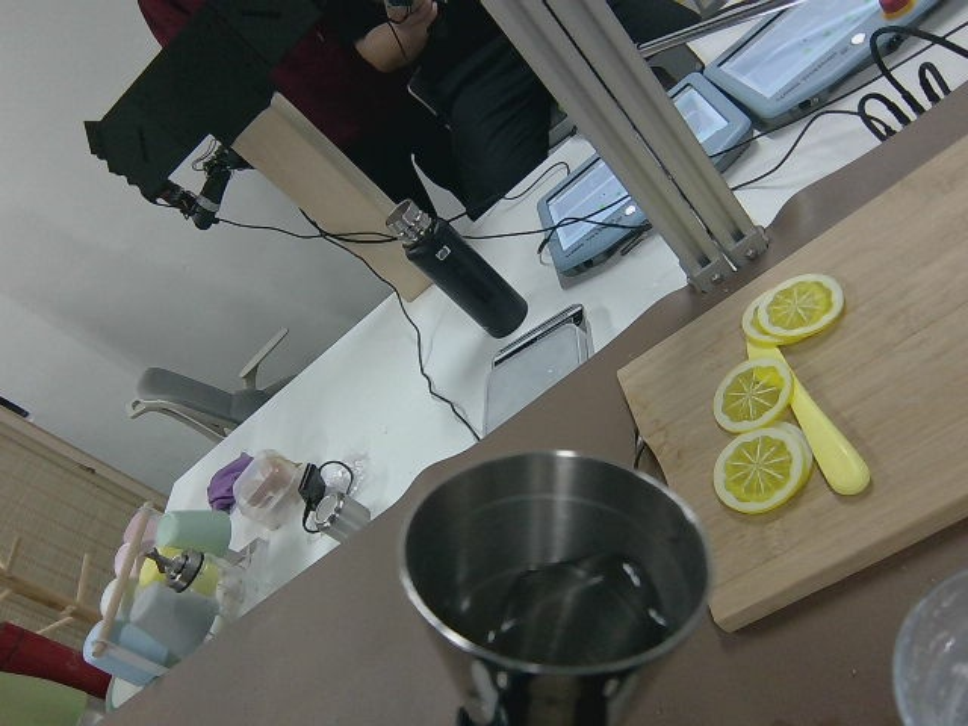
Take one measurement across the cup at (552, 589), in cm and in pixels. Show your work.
True size ≈ 8.3 cm
Opposite edges: (406, 589), (707, 589)
Size in pixels = 707 - 406 = 301 px
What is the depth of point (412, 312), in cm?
125.6
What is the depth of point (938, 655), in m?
0.18
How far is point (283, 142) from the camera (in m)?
1.10
